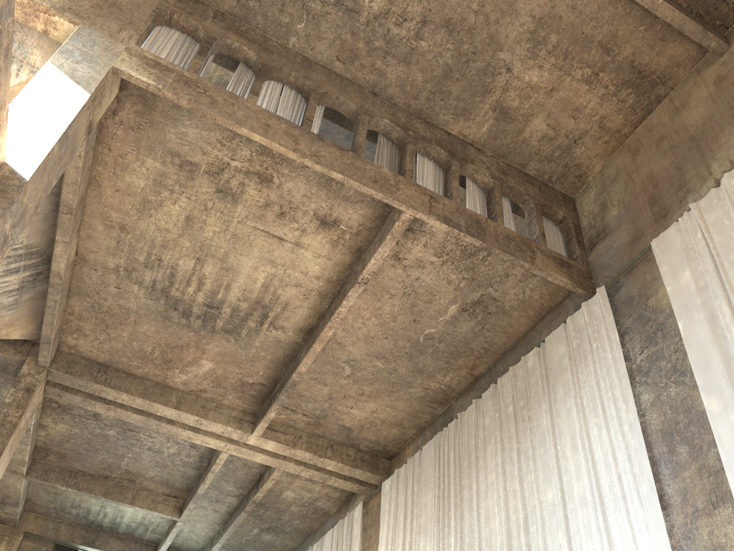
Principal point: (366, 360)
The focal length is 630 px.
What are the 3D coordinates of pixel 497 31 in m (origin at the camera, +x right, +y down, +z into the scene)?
(2.08, -5.26, 10.07)

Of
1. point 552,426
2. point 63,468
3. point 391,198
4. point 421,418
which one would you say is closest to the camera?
point 391,198

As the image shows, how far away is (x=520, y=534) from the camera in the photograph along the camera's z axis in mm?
9894

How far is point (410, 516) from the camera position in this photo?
13472 millimetres

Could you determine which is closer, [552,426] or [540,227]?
[552,426]

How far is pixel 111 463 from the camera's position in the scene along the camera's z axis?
1719 centimetres

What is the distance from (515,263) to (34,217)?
7953 mm

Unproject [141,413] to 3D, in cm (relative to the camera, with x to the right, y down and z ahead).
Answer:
(-514, 120, 1435)

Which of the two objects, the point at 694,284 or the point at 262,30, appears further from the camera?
the point at 262,30

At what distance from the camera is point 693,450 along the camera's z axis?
25.1 ft

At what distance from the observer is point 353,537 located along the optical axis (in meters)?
16.0

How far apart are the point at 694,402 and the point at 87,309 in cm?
1083

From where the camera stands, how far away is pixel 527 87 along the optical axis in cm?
1071

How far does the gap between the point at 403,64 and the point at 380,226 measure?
109 inches

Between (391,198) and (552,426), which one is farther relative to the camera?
(552,426)

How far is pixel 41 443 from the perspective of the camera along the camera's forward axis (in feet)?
54.6

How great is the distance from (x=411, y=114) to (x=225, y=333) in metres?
5.51

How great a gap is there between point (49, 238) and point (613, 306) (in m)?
9.66

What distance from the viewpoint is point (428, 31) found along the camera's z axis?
10.2 metres

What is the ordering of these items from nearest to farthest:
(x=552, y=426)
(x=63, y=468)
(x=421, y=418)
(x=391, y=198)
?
(x=391, y=198), (x=552, y=426), (x=421, y=418), (x=63, y=468)

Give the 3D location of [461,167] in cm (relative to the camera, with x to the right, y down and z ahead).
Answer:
(168, -341, 1114)

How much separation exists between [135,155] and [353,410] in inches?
282

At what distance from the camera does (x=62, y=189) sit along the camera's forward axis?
9702 mm
